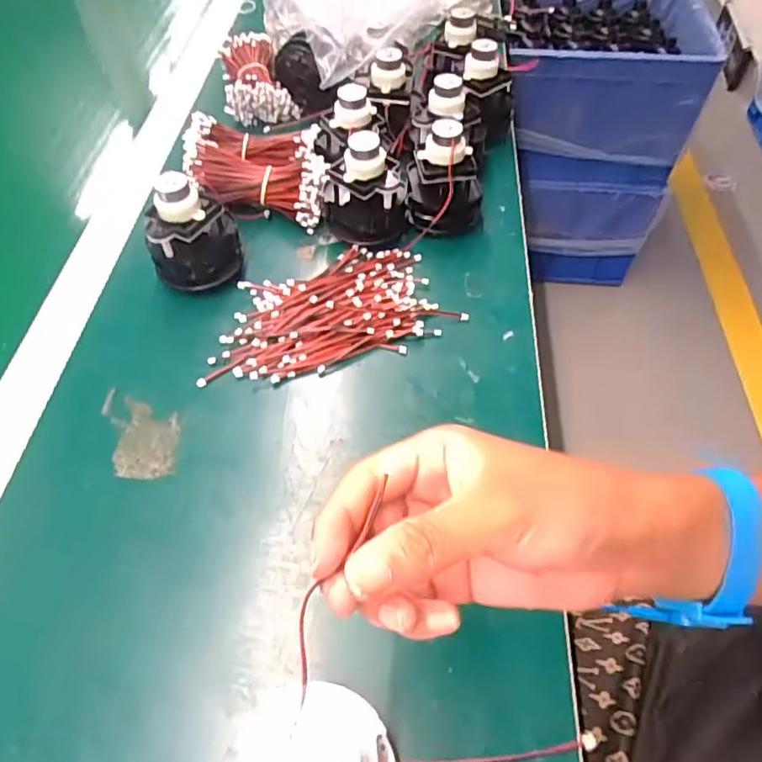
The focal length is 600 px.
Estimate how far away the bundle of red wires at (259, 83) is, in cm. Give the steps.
Edge pixels: (233, 35), (271, 126)
True size: about 10.6 cm
Size in the image = sqrt((271 - 233)^2 + (126 - 35)^2) = 99 px
Distance = focal length * true size / size in the image = 600 * 10.6 / 99 = 64.2 cm
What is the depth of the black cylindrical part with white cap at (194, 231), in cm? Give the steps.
Edge pixels: (184, 173), (184, 292)
True size: about 9.2 cm
Size in the image = 292 - 173 = 119 px
Distance = focal length * true size / size in the image = 600 * 9.2 / 119 = 46.4 cm
